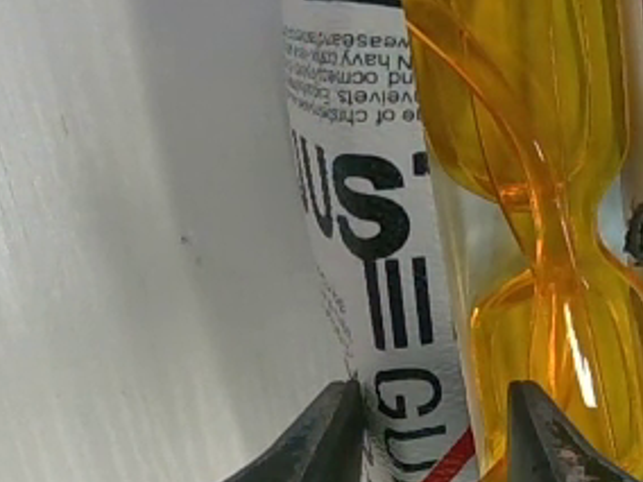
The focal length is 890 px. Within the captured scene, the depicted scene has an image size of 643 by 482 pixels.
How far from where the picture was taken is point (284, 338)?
0.658 feet

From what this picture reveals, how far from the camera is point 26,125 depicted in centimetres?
17.8

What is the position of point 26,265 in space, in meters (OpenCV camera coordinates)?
(-0.057, 0.005, 0.183)

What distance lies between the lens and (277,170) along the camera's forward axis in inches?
7.60

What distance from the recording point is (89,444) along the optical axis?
0.193 m

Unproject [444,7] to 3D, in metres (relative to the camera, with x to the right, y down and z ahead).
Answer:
(0.024, -0.044, 0.168)

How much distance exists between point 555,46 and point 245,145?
6.7 cm

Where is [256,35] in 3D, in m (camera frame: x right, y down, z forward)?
(-0.013, -0.042, 0.187)

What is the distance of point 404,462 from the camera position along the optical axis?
138mm

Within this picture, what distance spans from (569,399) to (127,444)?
0.314ft

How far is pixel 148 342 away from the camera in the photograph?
192 mm

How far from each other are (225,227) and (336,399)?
0.234ft

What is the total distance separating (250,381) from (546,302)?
68 millimetres

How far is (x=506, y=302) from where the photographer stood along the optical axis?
0.184 meters

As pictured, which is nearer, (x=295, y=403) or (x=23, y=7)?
(x=23, y=7)

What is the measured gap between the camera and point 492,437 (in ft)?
0.605

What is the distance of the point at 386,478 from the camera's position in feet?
0.464

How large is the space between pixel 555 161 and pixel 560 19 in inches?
1.10

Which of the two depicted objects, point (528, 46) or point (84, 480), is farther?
point (84, 480)

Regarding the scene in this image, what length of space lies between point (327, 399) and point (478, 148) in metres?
0.070
